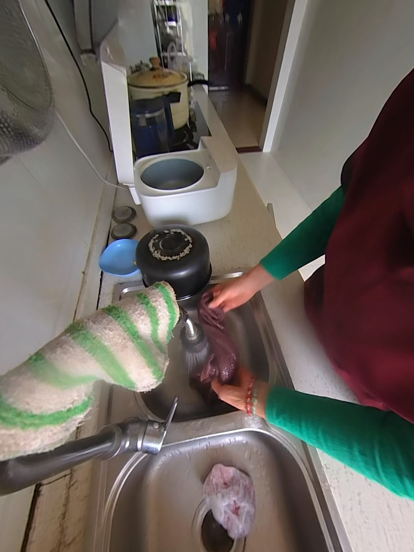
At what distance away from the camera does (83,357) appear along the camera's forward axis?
0.119 m

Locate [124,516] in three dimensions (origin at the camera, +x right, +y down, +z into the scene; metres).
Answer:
(-0.169, 0.492, 0.395)

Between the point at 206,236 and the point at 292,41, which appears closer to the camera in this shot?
the point at 206,236

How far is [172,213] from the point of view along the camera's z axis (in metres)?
0.584

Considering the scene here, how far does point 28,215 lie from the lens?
574mm

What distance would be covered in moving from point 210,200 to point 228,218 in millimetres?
131

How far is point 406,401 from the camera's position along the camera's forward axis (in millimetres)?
172

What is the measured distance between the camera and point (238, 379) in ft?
1.304

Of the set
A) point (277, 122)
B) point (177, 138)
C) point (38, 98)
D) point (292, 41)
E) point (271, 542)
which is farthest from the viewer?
point (277, 122)

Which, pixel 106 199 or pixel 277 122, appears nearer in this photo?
pixel 106 199

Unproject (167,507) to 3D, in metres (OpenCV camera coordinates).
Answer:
(-0.087, 0.514, 0.428)

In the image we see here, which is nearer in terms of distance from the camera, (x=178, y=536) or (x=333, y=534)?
(x=333, y=534)

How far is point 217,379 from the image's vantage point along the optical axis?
15.98 inches

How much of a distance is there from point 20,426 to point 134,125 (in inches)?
32.49

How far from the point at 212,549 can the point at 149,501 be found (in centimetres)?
15.9

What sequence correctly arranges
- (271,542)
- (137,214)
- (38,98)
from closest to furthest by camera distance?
1. (38,98)
2. (271,542)
3. (137,214)

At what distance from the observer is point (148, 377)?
6.02 inches

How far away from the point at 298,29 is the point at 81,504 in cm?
279.9

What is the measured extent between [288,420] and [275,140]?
282.6 cm

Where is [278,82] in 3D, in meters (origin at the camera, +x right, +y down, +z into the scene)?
(0.654, -1.772, 1.762)

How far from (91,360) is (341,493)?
1.543ft

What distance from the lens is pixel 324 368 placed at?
16.72 inches

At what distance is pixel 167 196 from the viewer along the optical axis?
20.87 inches
